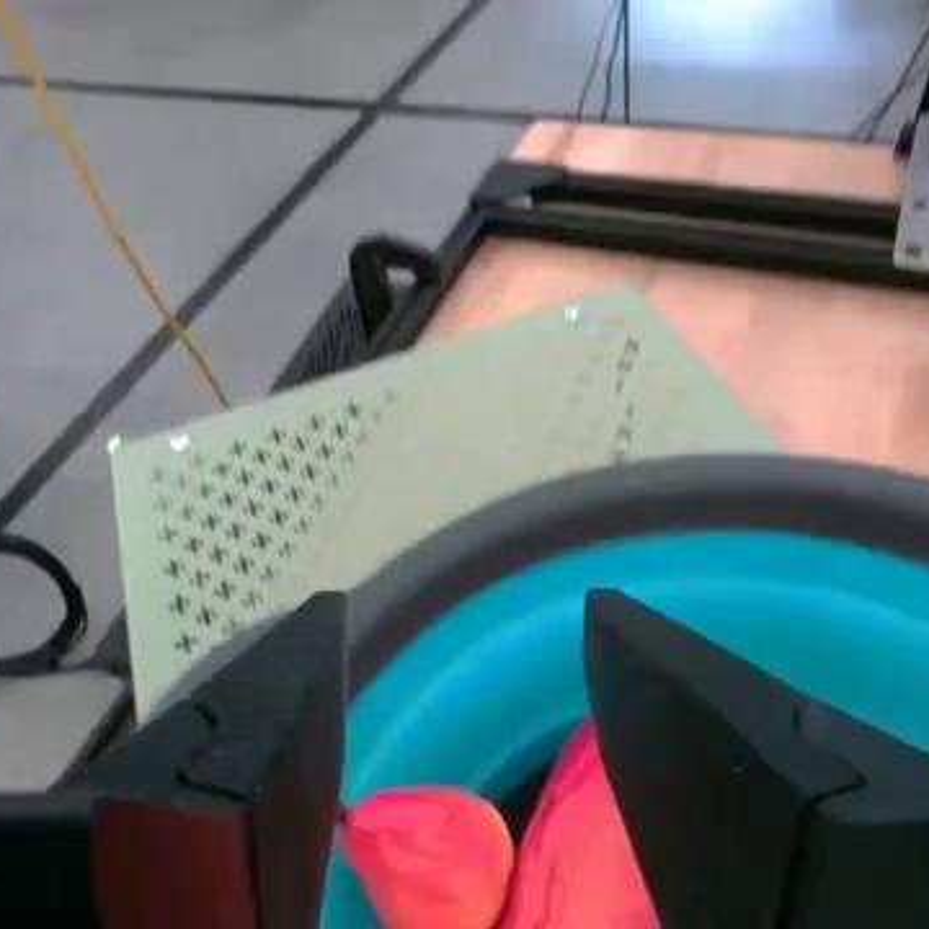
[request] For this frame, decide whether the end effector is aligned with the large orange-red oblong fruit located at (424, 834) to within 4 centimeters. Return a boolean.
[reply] false
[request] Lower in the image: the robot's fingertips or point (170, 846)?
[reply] point (170, 846)
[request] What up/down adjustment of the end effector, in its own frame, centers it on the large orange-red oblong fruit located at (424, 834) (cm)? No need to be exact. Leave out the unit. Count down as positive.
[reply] 6
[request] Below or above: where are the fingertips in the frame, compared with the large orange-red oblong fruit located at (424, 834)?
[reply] above
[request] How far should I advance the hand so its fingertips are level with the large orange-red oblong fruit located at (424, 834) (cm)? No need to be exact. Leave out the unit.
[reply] 3
